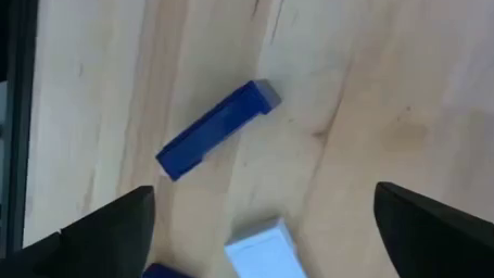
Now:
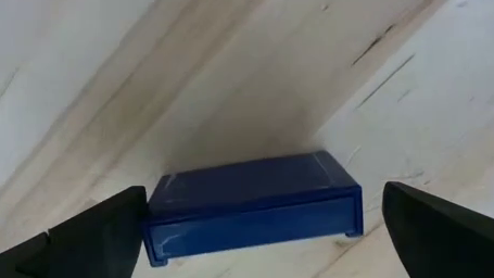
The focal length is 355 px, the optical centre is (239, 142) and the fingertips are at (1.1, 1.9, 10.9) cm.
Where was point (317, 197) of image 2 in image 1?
[235, 96]
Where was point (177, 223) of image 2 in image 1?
[172, 148]
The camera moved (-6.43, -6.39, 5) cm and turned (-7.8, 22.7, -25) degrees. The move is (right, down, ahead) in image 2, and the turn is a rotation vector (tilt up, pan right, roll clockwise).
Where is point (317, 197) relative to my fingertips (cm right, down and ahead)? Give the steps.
In image 1: (235, 96)
Lens distortion: small
Corrected for the turn = (235, 96) rotated by (7.8, -22.7, 25) degrees = (123, 11)
Shift in x = 123 - 317 = -194 px
Pixels from centre = 123 - 239 = -116 px
Depth = (focal length × move right - pixels from centre × move ahead) / shift = (355 × (-6.43) - (-116) × 5) / (-194) = (-2282.65 - (-580)) / (-194) = -1702.65 / (-194) = 8.8 cm
Right of the camera = (x - centre x) × depth / focal length = (317 - 239) × 8.8 / 355 = 1.9 cm
Down from the camera = (y - centre y) × depth / focal length = (197 - 142) × 8.8 / 355 = 1.4 cm
From the fingertips = (right, down, depth) - fingertips = (1.9, 1.4, 8.8) - (1.1, 1.9, 10.9) = (0.8, -0.5, -2.1) cm
Between the fingers? maybe
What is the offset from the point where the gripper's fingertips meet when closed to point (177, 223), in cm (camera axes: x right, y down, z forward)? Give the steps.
In image 1: (172, 148)
Lens distortion: small
Corrected for the turn = (172, 148) rotated by (7.8, -22.7, 25) degrees = (24, 28)
Shift in y = 28 - 223 = -195 px
Pixels from centre = 28 - 142 = -114 px
Depth = (focal length × move down - pixels from centre × move ahead) / shift = (355 × (-6.39) - (-114) × 5) / (-195) = (-2268.45 - (-570)) / (-195) = -1698.45 / (-195) = 8.7 cm
Right of the camera = (x - centre x) × depth / focal length = (177 - 239) × 8.7 / 355 = -1.5 cm
Down from the camera = (y - centre y) × depth / focal length = (223 - 142) × 8.7 / 355 = 2.0 cm
From the fingertips = (right, down, depth) - fingertips = (-1.5, 2.0, 8.7) - (1.1, 1.9, 10.9) = (-2.6, 0.1, -2.2) cm
Between the fingers? maybe
